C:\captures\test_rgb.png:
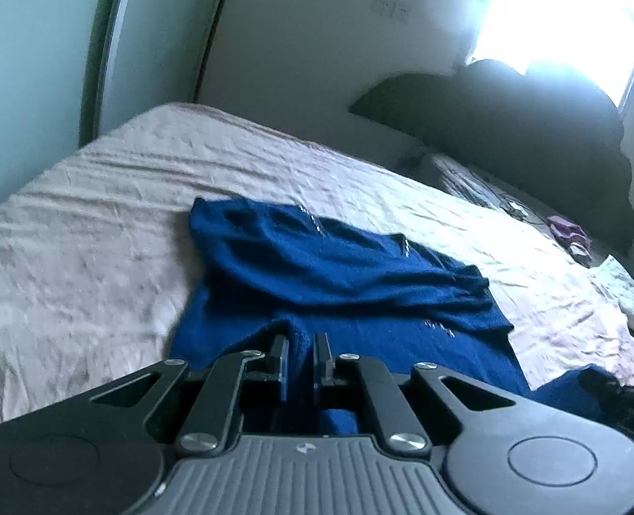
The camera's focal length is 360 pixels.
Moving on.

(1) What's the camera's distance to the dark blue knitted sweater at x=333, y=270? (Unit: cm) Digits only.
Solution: 42.1
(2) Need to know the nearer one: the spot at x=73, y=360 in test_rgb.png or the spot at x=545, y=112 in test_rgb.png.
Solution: spot at x=73, y=360 in test_rgb.png
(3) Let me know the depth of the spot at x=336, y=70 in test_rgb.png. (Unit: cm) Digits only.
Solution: 146.6
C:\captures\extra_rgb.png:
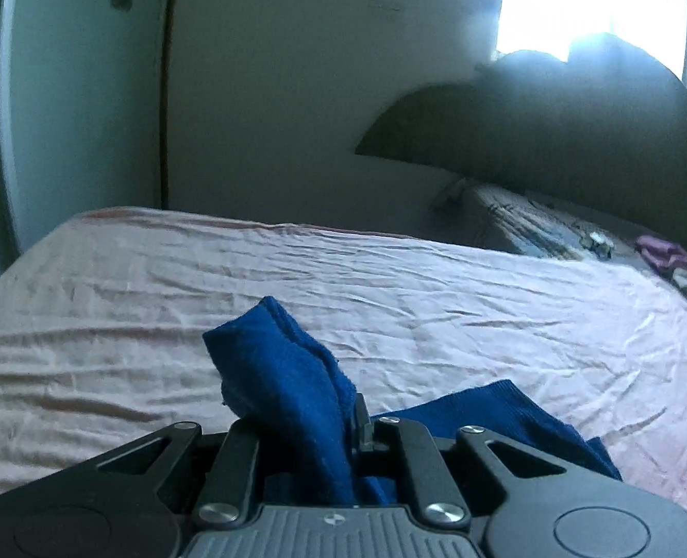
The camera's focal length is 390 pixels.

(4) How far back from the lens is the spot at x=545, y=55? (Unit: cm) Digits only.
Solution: 109.2
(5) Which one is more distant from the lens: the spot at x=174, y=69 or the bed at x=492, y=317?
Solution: spot at x=174, y=69
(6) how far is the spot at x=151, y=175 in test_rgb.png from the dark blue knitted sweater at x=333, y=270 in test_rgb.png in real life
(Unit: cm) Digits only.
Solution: 29.6
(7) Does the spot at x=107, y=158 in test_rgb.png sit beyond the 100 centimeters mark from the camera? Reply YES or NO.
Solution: NO.
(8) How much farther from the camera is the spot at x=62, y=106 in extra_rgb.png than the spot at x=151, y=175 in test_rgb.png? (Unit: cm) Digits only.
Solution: 22.6
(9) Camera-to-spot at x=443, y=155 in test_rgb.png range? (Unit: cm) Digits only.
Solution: 148.4
